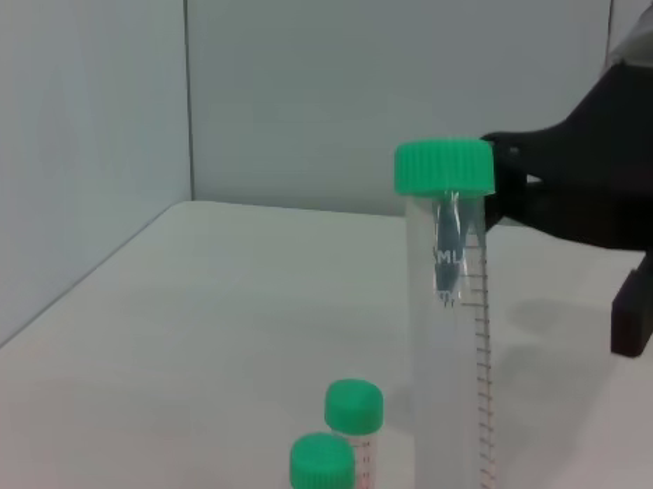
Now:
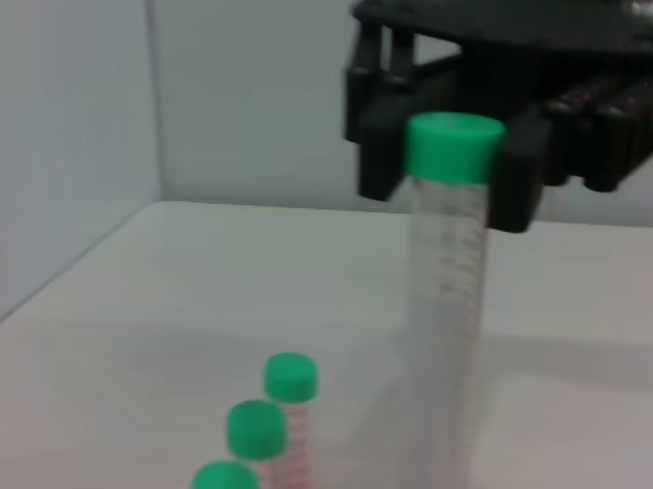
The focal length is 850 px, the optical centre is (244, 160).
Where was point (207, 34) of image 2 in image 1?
[239, 30]
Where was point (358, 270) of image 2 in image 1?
[395, 276]
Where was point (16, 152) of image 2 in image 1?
[48, 153]
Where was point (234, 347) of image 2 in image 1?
[271, 356]
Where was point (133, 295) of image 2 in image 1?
[165, 299]
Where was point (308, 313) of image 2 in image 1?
[346, 321]
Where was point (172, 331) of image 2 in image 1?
[207, 339]
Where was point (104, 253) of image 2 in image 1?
[133, 254]
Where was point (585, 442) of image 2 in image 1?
[643, 465]
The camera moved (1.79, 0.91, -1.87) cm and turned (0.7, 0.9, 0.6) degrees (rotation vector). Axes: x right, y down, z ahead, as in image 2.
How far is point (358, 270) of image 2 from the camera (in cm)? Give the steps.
Same point in image 1: (395, 276)
Lens distortion: small
Corrected for the turn = (395, 276) rotated by (-0.7, -0.9, -0.6) degrees = (383, 285)
Shift in x = 383 - 358 = 25 px
Pixels from centre = 383 - 244 = 139 px
Depth = (focal length * move right - pixels from centre * move ahead) / shift = (850 * 1.79 - 139 * (-1.87)) / 25 = (1521.5 - (-259.93)) / 25 = 1781.43 / 25 = 71.3 cm
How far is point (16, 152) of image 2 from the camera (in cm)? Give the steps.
Same point in image 1: (48, 153)
Lens distortion: small
Corrected for the turn = (48, 153) rotated by (-0.7, -0.9, -0.6) degrees = (34, 166)
Shift in x = 34 - 16 = 18 px
Pixels from centre = 34 - 244 = -210 px
Depth = (focal length * move right - pixels from centre * move ahead) / shift = (850 * 1.79 - (-210) * (-1.87)) / 18 = (1521.5 - 392.7) / 18 = 1128.8 / 18 = 62.7 cm
